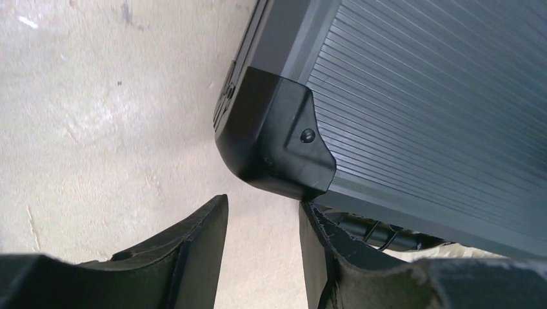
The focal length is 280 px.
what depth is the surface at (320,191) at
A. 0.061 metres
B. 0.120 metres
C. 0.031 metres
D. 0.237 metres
B

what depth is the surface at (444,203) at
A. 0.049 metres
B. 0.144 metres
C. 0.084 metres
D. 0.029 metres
B

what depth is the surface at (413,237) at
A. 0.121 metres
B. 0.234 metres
B

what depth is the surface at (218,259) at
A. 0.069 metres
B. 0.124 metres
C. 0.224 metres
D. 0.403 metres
B

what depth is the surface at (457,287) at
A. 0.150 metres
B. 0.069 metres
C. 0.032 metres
C

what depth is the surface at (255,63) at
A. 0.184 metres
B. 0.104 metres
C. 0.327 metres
B

